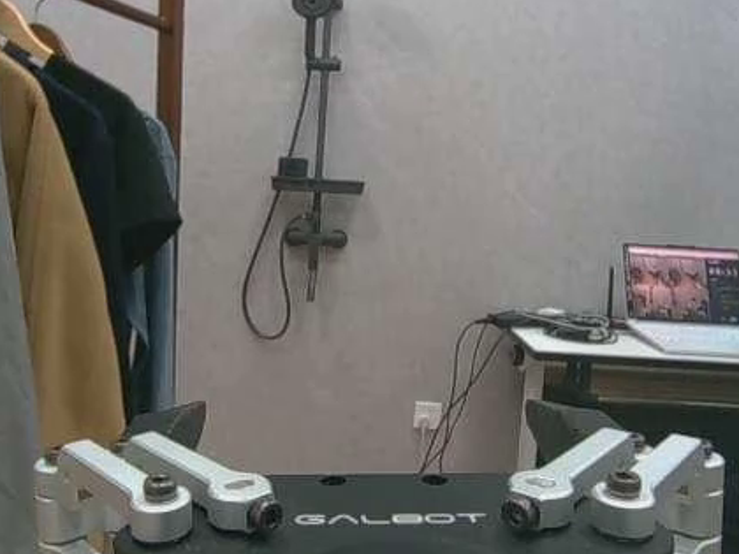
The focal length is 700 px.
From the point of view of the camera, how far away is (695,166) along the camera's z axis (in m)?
2.213

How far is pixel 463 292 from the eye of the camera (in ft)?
7.329

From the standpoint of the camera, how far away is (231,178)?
7.081 feet

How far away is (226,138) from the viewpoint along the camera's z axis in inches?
84.32

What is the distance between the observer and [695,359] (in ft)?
5.697

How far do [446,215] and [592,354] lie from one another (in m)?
0.674

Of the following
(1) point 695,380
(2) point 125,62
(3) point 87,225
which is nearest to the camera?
(3) point 87,225

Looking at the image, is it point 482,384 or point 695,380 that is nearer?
point 695,380

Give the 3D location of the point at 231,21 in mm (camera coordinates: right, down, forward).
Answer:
(-426, -787, 2098)

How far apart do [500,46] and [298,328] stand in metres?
1.083

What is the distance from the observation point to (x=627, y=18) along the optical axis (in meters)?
2.146

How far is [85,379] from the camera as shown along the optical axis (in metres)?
0.764

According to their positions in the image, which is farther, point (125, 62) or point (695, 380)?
point (125, 62)

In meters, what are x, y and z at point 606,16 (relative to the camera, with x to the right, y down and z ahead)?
(0.725, -0.801, 2.143)

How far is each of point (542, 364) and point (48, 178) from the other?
1.543m

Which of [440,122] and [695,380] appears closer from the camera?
[695,380]

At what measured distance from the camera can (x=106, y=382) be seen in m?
0.784

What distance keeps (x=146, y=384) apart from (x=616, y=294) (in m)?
1.675

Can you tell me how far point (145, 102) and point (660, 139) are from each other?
160.6 cm

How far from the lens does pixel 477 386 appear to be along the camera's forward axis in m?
2.241

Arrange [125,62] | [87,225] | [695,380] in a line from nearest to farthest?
[87,225] → [695,380] → [125,62]

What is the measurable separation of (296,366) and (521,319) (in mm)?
729

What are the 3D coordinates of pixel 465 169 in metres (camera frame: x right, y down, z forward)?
(0.298, -0.336, 2.185)
